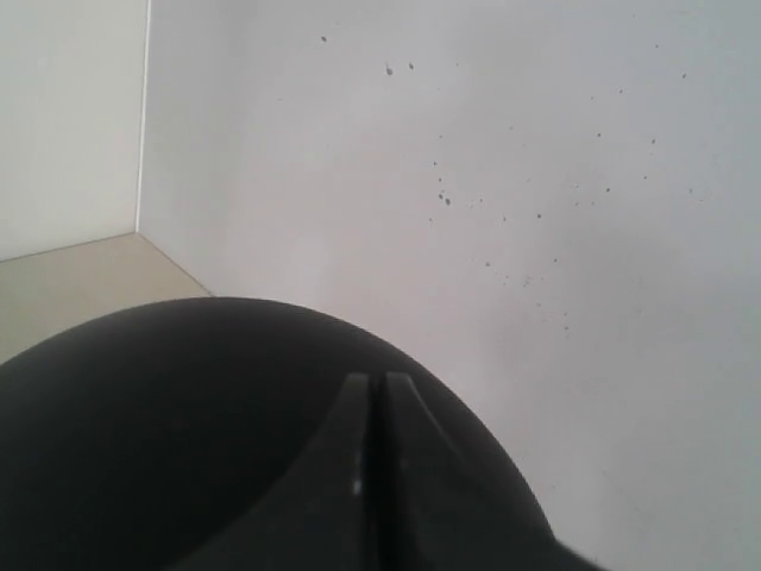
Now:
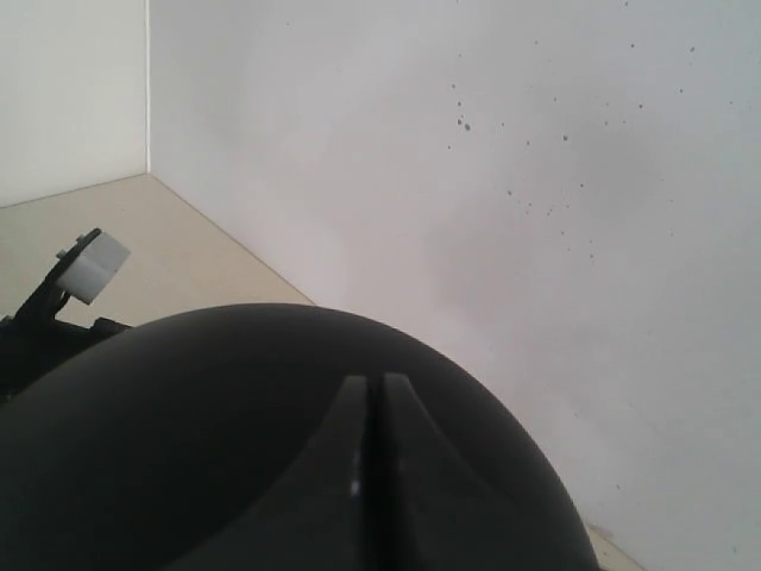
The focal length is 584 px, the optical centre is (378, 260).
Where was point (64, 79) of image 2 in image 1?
[63, 141]
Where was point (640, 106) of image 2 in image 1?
[607, 190]
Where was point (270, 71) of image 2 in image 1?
[263, 142]
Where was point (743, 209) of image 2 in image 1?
[706, 290]
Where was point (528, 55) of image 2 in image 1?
[504, 138]
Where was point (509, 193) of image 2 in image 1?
[487, 265]
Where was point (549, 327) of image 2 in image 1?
[527, 397]
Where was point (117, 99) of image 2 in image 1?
[113, 161]
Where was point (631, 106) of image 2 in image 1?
[600, 189]
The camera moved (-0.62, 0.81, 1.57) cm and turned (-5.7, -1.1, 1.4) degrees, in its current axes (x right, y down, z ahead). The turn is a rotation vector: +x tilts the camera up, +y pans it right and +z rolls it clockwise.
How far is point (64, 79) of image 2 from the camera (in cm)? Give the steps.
Match in image 1: (63, 141)
Lens distortion: small
Corrected for the turn = (63, 141) rotated by (5.7, 1.1, -1.4) degrees = (66, 88)
Disparity in y = 88 - 79 = 9 px, too small to triangulate
Depth ~ 80.5 cm
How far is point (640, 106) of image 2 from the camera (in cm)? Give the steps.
Match in image 1: (607, 190)
Lens distortion: small
Corrected for the turn = (607, 190) rotated by (5.7, 1.1, -1.4) degrees = (622, 123)
Disparity in x = 622 - 640 = -18 px
Pixels from centre = 622 - 378 = 244 px
Depth = (focal length * move right - pixels from centre * move ahead) / disparity = (584 * (-0.62) - 244 * 1.57) / (-18) = (-362.08 - 383.08) / (-18) = -745.16 / (-18) = 41.4 cm
